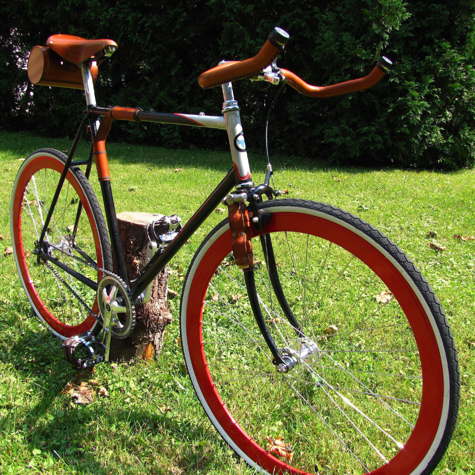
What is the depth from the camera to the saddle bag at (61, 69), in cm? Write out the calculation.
Edge pixels: (27, 64), (97, 72)
Physical span across the line of sight ≈ 36.5 cm
Span in pixels = √((97 - 27)² + (72 - 64)²) = 70 px
Focal length ≈ 390 px
Depth = focal length · physical span / span in pixels = 390 · 36.5 / 70 = 203.4 cm
